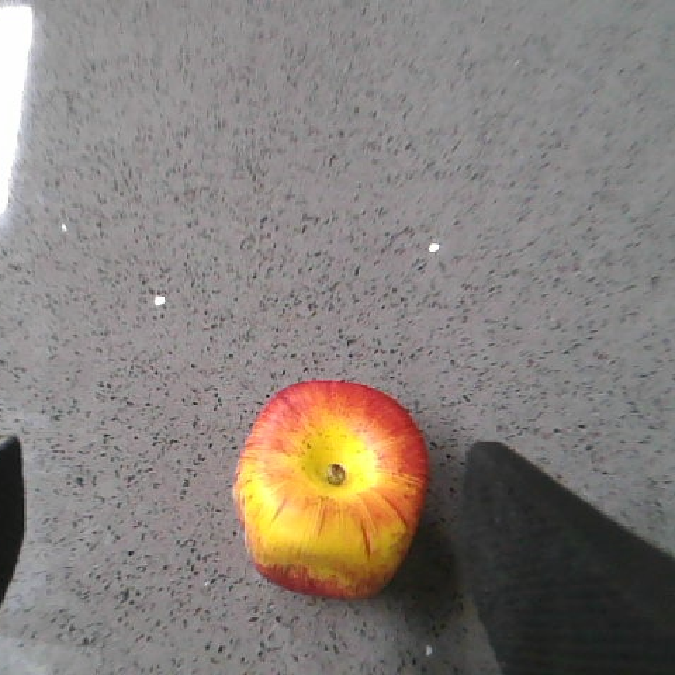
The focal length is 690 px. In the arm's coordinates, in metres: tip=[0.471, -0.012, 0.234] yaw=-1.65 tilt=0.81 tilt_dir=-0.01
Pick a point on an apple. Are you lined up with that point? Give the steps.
Apple: at (331, 470)
Where the gripper would land, going straight down: (261, 560)
Offset right in the picture ≈ 0.023 m
Offset up in the picture ≈ 0.027 m
Picture right, in the arm's axes = (cos(yaw), sin(yaw)) = (cos(-1.65), sin(-1.65)) = (-0.079, -0.997)
Picture up, in the arm's axes = (-sin(yaw), cos(yaw)) = (0.997, -0.079)
Move = offset right * picture right + offset up * picture up = 0.023 * (-0.079, -0.997) + 0.027 * (0.997, -0.079) = (0.025, -0.025) m
New position = tip + move = (0.471, -0.012) + (0.025, -0.025) = (0.496, -0.037) m
Length of the move = sqrt(0.025^2 + (-0.025)^2) = 0.035 m
Lined up (within 0.02 m)? 0.035 >= 0.02, so no
